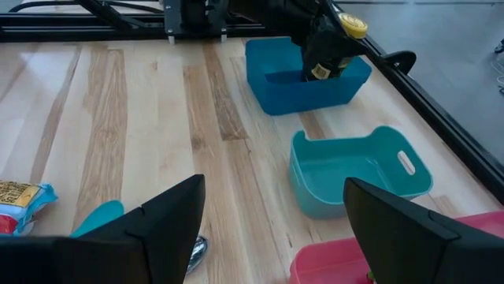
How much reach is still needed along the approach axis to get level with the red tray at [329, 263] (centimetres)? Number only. 10.5
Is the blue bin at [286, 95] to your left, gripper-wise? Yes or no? no
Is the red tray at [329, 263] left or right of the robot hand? right
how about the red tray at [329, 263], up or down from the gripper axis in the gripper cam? down
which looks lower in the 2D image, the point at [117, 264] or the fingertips the point at [117, 264]
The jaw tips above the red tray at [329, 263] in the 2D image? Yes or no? yes
